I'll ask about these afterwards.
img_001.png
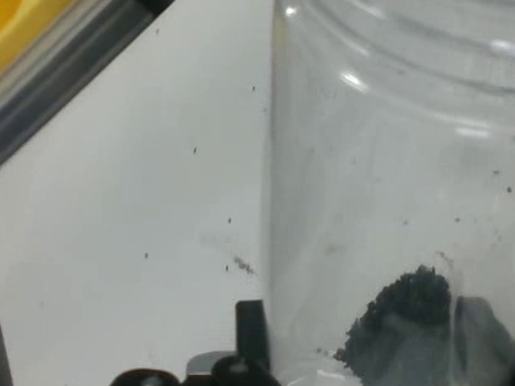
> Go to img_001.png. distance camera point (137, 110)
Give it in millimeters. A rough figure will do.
Roughly 628 mm.
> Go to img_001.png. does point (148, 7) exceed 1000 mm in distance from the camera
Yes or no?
No.
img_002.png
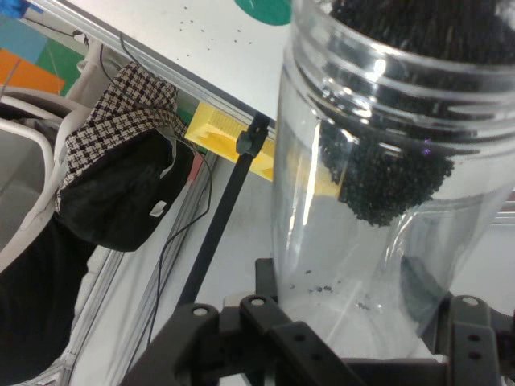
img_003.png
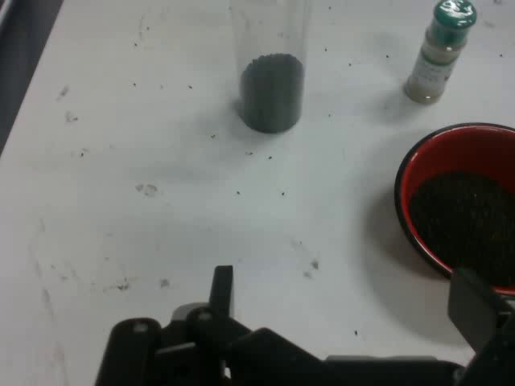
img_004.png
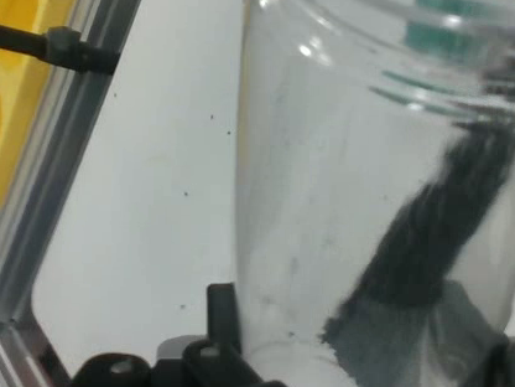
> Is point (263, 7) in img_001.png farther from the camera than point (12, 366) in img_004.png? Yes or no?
No.
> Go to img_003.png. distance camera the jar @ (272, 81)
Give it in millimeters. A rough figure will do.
Roughly 428 mm.
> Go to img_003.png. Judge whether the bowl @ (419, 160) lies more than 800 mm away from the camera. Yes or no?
No.
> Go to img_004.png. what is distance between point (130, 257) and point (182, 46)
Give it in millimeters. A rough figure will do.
Roughly 186 mm.
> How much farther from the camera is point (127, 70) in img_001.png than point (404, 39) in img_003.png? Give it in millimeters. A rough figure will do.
105 mm.
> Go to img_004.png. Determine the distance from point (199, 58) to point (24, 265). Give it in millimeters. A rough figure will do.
Roughly 444 mm.
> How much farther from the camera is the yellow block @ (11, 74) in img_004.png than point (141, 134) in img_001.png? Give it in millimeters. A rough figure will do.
261 mm.
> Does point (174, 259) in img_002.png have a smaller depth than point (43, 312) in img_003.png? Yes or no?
No.
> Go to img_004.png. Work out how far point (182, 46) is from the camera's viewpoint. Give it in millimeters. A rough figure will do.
Roughly 617 mm.
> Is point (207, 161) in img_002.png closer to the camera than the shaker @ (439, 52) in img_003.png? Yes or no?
No.
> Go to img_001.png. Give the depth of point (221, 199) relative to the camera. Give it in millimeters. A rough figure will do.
Roughly 536 mm.
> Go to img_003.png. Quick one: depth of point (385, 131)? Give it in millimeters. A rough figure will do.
Roughly 493 mm.
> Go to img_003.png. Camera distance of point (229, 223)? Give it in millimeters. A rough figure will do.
Roughly 449 mm.
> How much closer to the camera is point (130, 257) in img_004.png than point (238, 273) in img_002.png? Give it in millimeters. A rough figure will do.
1026 mm.
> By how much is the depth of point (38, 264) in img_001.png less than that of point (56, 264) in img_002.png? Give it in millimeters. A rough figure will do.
624 mm.
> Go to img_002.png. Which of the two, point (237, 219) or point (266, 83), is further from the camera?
Point (237, 219).
